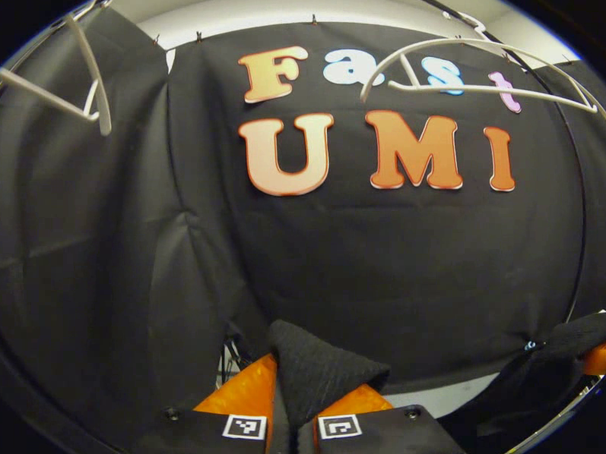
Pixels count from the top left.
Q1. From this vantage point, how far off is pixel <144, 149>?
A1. 66.0 cm

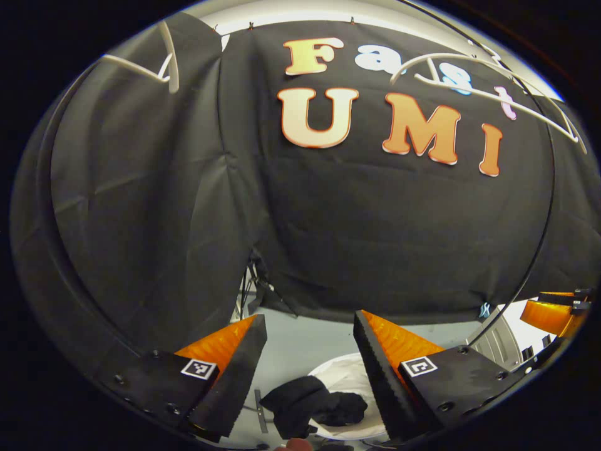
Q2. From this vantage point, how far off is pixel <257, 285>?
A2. 110.1 cm

